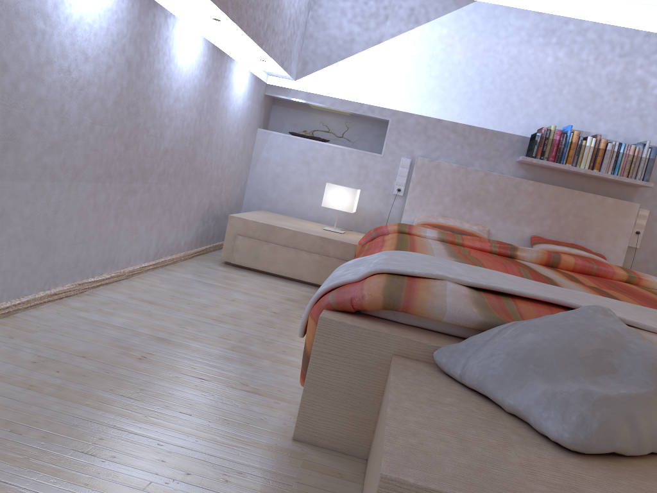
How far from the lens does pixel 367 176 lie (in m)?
4.48

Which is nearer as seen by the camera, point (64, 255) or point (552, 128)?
point (64, 255)

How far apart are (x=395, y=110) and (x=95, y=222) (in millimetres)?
2635

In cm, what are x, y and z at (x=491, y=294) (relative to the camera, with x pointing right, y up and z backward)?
(48, -14, -168)

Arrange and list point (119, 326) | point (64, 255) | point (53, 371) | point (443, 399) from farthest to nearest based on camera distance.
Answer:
point (64, 255)
point (119, 326)
point (53, 371)
point (443, 399)

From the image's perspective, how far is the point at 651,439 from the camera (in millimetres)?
1176

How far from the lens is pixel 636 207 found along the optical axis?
4.13 meters

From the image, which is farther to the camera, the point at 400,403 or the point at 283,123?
the point at 283,123

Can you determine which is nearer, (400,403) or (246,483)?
(400,403)

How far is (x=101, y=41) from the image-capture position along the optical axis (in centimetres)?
221

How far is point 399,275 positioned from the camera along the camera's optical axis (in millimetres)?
1678

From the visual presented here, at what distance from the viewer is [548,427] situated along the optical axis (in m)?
1.14

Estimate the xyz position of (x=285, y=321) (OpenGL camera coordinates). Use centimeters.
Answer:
(-21, -36, -271)

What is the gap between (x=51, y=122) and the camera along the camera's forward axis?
203 cm

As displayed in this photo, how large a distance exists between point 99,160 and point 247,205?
2.27 m

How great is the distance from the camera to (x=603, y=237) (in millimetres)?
4178

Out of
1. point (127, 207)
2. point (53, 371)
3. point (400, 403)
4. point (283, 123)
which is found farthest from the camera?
point (283, 123)

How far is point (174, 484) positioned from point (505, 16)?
13.3 feet

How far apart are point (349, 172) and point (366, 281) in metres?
2.93

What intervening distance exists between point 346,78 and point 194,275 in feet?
6.88

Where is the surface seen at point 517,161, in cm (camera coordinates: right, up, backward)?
(142, 64, -429)

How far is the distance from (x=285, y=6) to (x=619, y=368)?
3.22 metres

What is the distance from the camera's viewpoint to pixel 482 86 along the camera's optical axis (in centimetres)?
429
